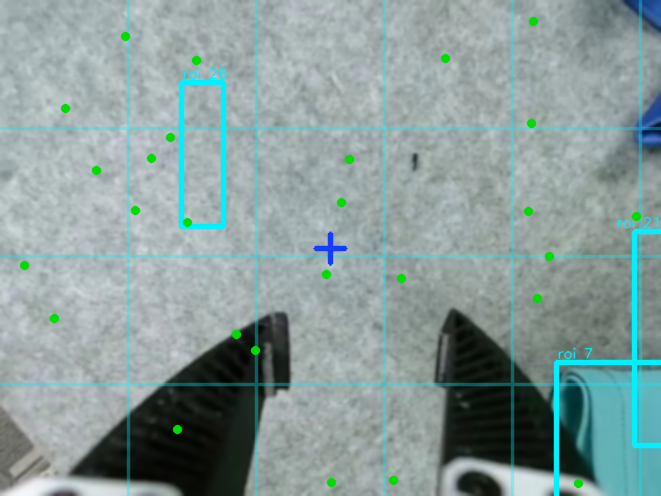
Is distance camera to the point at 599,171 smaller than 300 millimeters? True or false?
true
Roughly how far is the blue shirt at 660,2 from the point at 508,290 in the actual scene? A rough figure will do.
About 124 millimeters, straight-line.
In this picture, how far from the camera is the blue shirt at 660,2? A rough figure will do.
Around 201 millimeters.
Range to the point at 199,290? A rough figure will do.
231 millimeters, roughly.
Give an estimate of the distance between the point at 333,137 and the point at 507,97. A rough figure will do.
I'd say 71 millimeters.
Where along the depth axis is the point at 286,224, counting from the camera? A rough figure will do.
That's 224 millimeters.
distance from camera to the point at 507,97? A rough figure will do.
Roughly 210 millimeters from the viewpoint.
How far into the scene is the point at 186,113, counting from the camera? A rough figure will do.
I'd estimate 219 millimeters.
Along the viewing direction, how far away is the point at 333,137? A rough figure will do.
Estimated at 217 millimeters.
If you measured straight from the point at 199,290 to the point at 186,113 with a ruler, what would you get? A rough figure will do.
The distance is about 78 millimeters.
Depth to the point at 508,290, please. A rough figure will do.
Looks like 221 millimeters.
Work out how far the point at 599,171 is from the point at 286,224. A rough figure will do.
The distance is about 129 millimeters.
